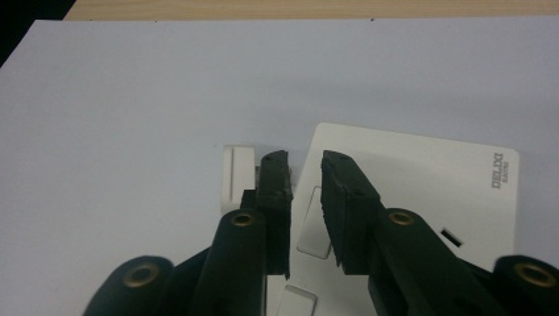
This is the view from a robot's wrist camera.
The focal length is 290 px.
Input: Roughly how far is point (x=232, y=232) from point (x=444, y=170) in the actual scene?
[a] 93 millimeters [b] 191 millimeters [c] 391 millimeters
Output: a
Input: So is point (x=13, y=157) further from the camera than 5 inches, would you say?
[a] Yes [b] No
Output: a
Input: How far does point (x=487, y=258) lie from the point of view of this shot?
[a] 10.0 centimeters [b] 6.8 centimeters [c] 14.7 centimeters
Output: a
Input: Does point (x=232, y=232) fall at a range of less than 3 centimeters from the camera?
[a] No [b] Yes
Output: a
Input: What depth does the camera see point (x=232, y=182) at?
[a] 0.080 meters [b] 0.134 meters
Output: b
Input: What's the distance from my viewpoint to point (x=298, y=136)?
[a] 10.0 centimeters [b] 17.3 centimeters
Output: b
